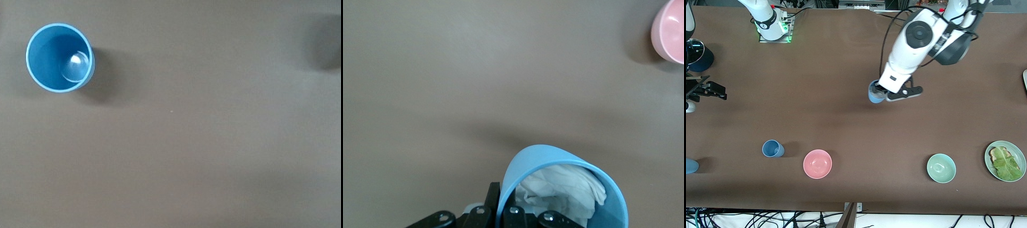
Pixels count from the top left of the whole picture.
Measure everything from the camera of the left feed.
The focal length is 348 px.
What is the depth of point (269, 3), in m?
0.49
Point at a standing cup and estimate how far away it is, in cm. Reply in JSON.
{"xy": [60, 56], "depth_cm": 50.0}
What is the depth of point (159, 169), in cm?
54.0
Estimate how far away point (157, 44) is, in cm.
50.2
